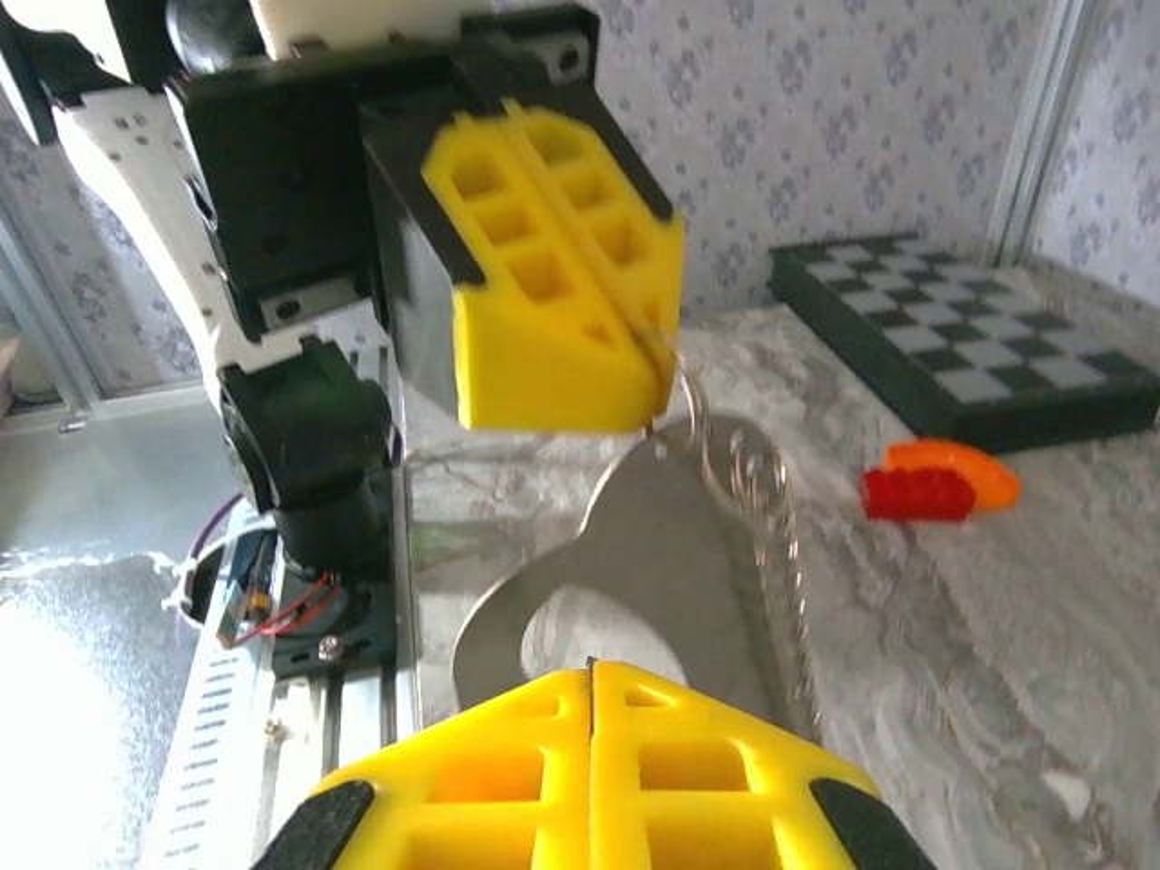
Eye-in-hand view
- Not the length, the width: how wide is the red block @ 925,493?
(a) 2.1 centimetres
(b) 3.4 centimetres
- b
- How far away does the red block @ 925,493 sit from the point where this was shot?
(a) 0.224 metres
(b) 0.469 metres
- b
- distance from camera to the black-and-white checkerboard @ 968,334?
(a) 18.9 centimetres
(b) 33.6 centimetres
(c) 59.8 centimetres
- c
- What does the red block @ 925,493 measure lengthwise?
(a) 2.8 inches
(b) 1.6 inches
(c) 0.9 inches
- a
